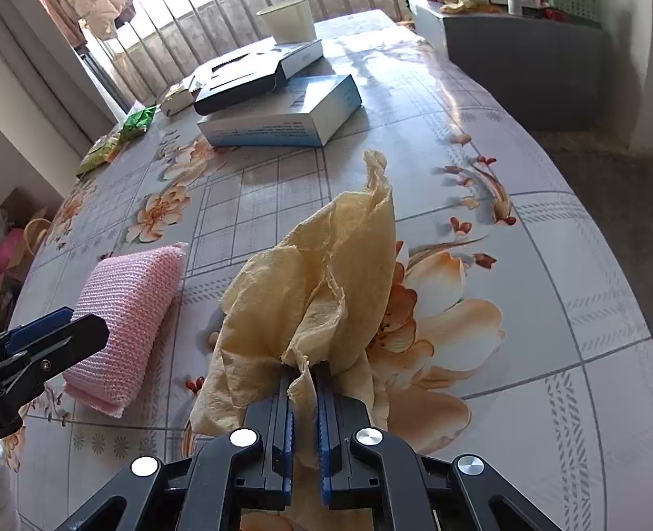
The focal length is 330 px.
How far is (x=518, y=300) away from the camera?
11.1 centimetres

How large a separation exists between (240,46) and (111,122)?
1210 millimetres

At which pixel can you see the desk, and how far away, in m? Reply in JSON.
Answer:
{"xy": [536, 243], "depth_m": 0.122}

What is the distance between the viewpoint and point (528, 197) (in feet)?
0.450

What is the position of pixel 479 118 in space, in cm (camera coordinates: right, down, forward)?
(10.3, -10.1, 18.4)

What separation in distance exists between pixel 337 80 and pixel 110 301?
0.684 ft

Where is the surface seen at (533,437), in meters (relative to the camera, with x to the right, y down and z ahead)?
(0.072, 0.055, 0.081)

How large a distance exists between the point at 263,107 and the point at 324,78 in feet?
0.168

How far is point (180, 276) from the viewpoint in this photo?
168mm

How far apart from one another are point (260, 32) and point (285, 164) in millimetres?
2096

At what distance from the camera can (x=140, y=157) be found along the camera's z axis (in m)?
0.322

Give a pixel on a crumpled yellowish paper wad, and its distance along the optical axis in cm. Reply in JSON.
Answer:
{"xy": [326, 286], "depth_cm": 9.9}

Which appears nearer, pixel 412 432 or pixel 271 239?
pixel 412 432

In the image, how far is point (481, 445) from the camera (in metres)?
0.086

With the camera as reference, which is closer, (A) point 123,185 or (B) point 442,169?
(B) point 442,169

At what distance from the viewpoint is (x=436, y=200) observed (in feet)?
0.500

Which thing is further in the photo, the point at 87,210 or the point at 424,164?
the point at 87,210

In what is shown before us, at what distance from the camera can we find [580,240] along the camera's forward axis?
4.56 inches

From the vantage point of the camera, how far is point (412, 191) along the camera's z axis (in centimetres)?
16.1
